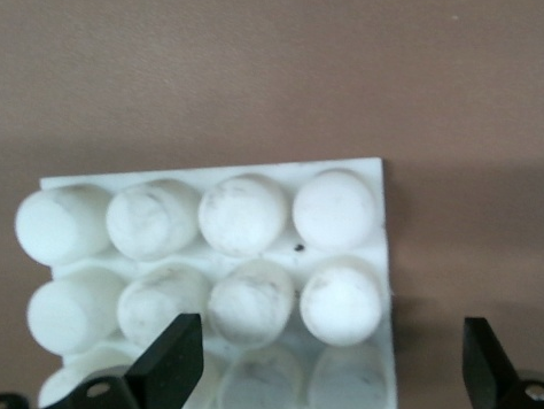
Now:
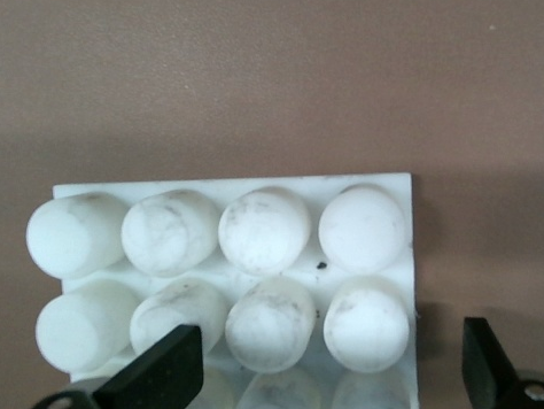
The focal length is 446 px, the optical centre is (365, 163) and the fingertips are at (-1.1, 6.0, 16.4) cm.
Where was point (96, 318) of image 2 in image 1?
[85, 303]
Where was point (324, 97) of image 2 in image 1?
[297, 87]
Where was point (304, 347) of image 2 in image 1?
[283, 324]
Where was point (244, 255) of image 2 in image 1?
[223, 238]
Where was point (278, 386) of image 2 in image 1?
[259, 361]
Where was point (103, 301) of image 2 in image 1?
[91, 286]
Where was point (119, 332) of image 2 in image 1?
[107, 315]
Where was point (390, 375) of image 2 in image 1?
[365, 348]
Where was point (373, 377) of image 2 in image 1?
[348, 350]
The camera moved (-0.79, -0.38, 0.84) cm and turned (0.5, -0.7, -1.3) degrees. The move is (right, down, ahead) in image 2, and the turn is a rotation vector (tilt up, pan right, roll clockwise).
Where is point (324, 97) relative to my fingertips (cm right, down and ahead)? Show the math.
Match in image 1: (297, 87)
Lens distortion: small
Corrected for the turn = (297, 87) rotated by (-0.5, 0.7, 1.3) degrees = (304, 90)
Parallax in x = 304 - 324 = -20 px
Pixels from centre = 304 - 365 = -61 px
Depth = (focal length * move right - pixels from centre * move ahead) / parallax = (446 * (-0.79) - (-61) * 0.84) / (-20) = (-352.34 - (-51.24)) / (-20) = -301.1 / (-20) = 15.1 cm
Right of the camera = (x - centre x) * depth / focal length = (324 - 365) * 15.1 / 446 = -1.4 cm
Down from the camera = (y - centre y) * depth / focal length = (97 - 163) * 15.1 / 446 = -2.2 cm
From the fingertips = (right, down, depth) - fingertips = (-1.4, -2.2, 15.1) - (-1.1, 6.0, 16.4) = (-0.3, -8.2, -1.3) cm
Between the fingers? no
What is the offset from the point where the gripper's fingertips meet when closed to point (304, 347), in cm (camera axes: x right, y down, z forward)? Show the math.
Match in image 1: (283, 324)
Lens distortion: small
Corrected for the turn = (283, 324) rotated by (-0.5, 0.7, 1.3) degrees = (285, 326)
Parallax in y = 326 - 347 = -21 px
Pixels from centre = 326 - 163 = 163 px
Depth = (focal length * move down - pixels from centre * move ahead) / parallax = (446 * (-0.38) - 163 * 0.84) / (-21) = (-169.48 - 136.92) / (-21) = -306.4 / (-21) = 14.6 cm
Right of the camera = (x - centre x) * depth / focal length = (304 - 365) * 14.6 / 446 = -2.0 cm
Down from the camera = (y - centre y) * depth / focal length = (347 - 163) * 14.6 / 446 = 6.0 cm
From the fingertips = (right, down, depth) - fingertips = (-2.0, 6.0, 14.6) - (-1.1, 6.0, 16.4) = (-0.9, 0.0, -1.8) cm
Between the fingers? yes
